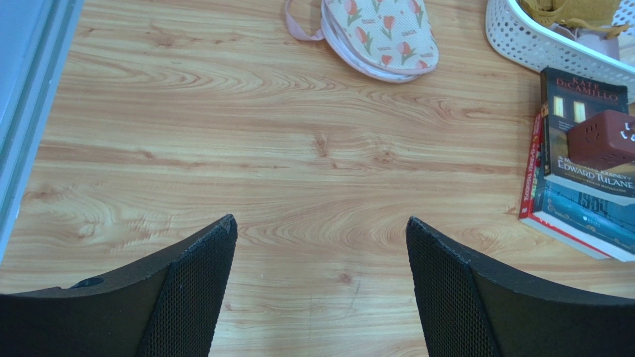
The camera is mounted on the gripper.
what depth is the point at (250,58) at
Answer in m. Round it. Close to 0.45 metres.
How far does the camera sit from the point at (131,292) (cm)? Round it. That's 7 centimetres.
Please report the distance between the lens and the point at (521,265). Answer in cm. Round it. I'd say 43 centimetres.
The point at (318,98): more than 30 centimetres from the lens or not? yes
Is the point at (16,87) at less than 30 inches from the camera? yes
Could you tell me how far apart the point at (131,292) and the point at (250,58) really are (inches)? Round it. About 17 inches, straight-line.
